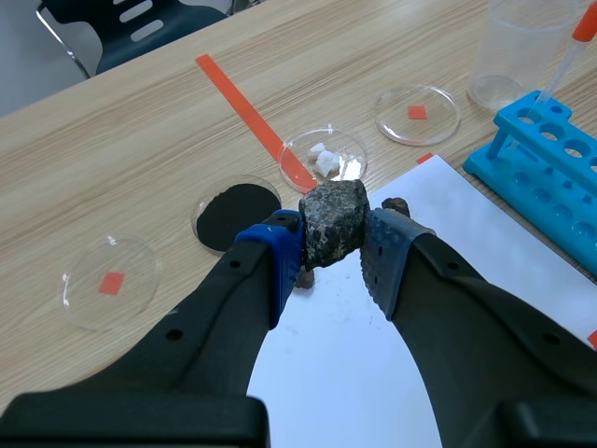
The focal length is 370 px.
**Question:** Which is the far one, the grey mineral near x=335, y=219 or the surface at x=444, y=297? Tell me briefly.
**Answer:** It's the grey mineral near x=335, y=219.

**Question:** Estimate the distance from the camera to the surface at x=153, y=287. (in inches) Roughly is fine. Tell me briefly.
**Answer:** Depth: 13 inches.

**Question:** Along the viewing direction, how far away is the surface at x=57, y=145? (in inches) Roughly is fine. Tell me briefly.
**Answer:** Approximately 17 inches.

